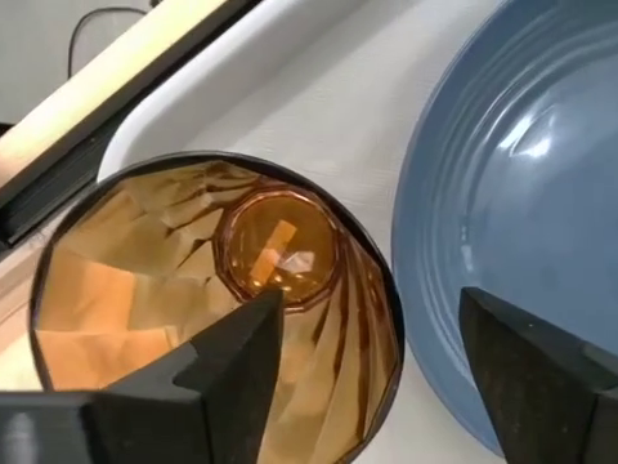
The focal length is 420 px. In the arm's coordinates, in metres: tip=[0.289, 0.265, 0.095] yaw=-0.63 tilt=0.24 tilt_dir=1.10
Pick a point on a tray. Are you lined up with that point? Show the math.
Tray: at (303, 92)
Where the gripper would land: (367, 249)
Error right in the image ≈ -0.032 m
Error up in the image ≈ 0.077 m
Image right, in the arm's axes = (cos(yaw), sin(yaw)) = (cos(-0.63), sin(-0.63)) = (0.808, -0.589)
Image up, in the arm's axes = (-sin(yaw), cos(yaw)) = (0.589, 0.808)
Move = error right × image right + error up × image up = -0.032 × (0.808, -0.589) + 0.077 × (0.589, 0.808) = (0.019, 0.081) m
Goal = tip + move = (0.289, 0.265) + (0.019, 0.081) = (0.308, 0.346) m
Length of the move = √(0.019² + 0.081²) = 0.083 m
Lined up (within 0.02 m)? 0.083 ≥ 0.02, so no
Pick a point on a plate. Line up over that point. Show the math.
Plate: at (572, 205)
Where the gripper would land: (367, 249)
Error right in the image ≈ 0.100 m
Error up in the image ≈ 0.023 m
Image right, in the arm's axes = (cos(yaw), sin(yaw)) = (cos(-0.63), sin(-0.63)) = (0.808, -0.589)
Image up, in the arm's axes = (-sin(yaw), cos(yaw)) = (0.589, 0.808)
Move = error right × image right + error up × image up = 0.100 × (0.808, -0.589) + 0.023 × (0.589, 0.808) = (0.094, -0.040) m
Goal = tip + move = (0.289, 0.265) + (0.094, -0.040) = (0.383, 0.225) m
Length of the move = √(0.094² + (-0.040)²) = 0.102 m
Lined up already (within 0.02 m)? 0.102 ≥ 0.02, so no
